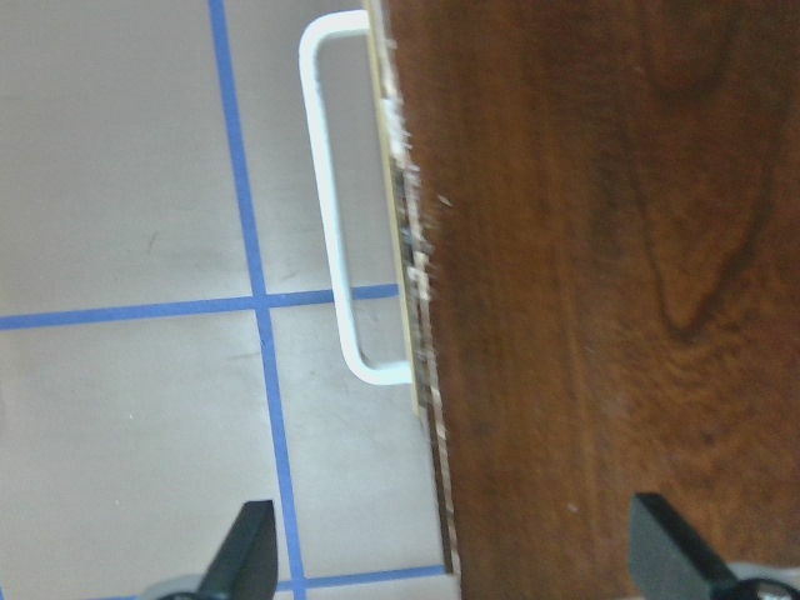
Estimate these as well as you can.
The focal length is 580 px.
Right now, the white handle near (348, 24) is 203 mm from the gripper tips.
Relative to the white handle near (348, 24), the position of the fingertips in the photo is lower.
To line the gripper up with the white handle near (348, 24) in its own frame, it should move 37 mm left and 166 mm up.
